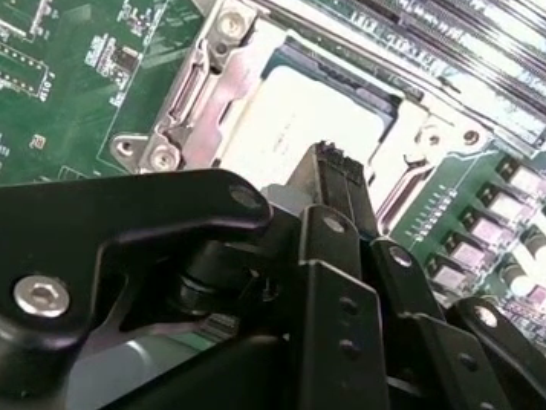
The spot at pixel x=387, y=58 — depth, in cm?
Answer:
17.9 cm
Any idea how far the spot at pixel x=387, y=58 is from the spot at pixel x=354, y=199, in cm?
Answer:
5.7 cm
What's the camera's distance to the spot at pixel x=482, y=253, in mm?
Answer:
203 mm
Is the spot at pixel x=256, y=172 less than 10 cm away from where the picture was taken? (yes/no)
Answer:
no
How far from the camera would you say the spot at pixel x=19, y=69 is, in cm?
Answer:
18.4 cm
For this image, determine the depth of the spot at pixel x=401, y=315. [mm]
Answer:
106 mm
